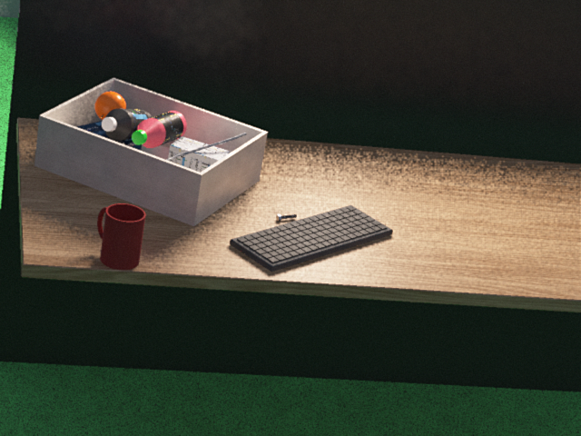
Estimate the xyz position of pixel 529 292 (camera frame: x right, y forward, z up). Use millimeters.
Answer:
(497, 3543, -154)

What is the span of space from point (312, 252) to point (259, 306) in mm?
958

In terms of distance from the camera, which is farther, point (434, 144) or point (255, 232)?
point (434, 144)

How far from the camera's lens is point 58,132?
363.7 cm

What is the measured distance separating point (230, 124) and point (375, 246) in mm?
447

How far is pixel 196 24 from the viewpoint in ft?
13.317

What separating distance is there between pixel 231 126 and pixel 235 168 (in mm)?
158

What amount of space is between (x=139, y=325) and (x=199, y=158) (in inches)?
34.09

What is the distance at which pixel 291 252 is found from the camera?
349.4 centimetres

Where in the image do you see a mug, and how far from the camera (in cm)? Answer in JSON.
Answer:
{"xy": [121, 235], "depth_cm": 331.3}

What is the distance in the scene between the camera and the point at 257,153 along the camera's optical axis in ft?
12.293

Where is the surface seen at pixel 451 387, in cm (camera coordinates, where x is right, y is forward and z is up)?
(43.9, 465.4, -46.2)

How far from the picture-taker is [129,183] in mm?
3600

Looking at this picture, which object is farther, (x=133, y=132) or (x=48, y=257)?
(x=133, y=132)

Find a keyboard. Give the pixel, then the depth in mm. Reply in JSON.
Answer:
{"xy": [310, 237], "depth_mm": 3567}

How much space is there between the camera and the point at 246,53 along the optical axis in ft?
13.497

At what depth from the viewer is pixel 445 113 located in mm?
4272

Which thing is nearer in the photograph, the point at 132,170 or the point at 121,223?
the point at 121,223

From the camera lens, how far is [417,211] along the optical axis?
3804mm
